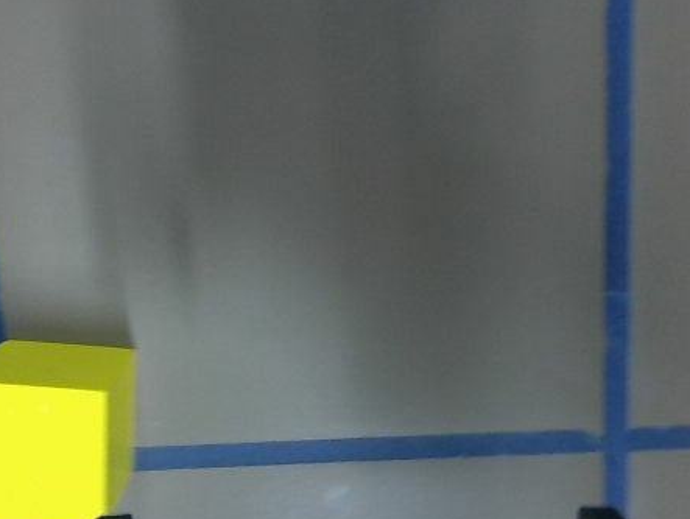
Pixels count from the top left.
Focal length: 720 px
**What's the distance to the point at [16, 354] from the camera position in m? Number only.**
0.258

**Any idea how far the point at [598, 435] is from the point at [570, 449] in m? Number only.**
0.012

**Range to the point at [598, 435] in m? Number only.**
0.297

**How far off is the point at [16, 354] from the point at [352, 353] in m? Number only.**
0.127

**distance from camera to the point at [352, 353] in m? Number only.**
0.285

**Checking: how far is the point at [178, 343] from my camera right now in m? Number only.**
0.280

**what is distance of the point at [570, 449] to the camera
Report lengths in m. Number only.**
0.297

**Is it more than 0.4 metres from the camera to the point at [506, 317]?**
No

